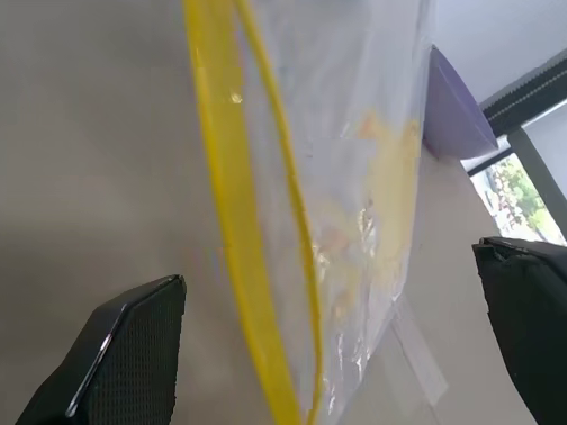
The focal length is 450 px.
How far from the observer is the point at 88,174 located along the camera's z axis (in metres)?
0.133

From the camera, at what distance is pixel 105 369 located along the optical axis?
0.214 ft

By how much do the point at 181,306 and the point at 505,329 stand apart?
70 mm

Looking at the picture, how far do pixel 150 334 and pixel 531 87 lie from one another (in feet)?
2.462

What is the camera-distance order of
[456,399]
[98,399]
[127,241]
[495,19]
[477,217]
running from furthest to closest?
[495,19], [477,217], [456,399], [127,241], [98,399]

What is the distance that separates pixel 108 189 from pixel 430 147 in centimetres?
37.3

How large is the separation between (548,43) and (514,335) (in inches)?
28.95

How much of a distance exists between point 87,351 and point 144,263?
64 millimetres

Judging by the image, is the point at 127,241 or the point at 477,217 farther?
the point at 477,217

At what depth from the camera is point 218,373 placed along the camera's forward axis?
128 millimetres

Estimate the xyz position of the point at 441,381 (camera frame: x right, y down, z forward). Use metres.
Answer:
(0.084, 0.090, 0.231)

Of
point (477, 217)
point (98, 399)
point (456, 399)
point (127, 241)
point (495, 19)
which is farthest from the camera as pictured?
point (495, 19)

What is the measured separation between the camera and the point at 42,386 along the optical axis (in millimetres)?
63

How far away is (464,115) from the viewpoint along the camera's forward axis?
0.413 meters

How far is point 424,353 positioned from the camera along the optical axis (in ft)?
0.761

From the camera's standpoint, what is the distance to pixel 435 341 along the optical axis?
0.249 meters

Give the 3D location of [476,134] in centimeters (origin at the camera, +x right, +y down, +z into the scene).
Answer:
(18.2, -7.3, 41.6)

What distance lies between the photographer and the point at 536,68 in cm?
67.5

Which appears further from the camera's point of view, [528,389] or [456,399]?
[456,399]

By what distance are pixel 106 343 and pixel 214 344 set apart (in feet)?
0.214

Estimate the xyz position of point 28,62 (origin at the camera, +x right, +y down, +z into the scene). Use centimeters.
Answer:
(-7.7, -4.6, 13.7)

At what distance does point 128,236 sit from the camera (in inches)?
5.17

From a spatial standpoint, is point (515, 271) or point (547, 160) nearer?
point (515, 271)
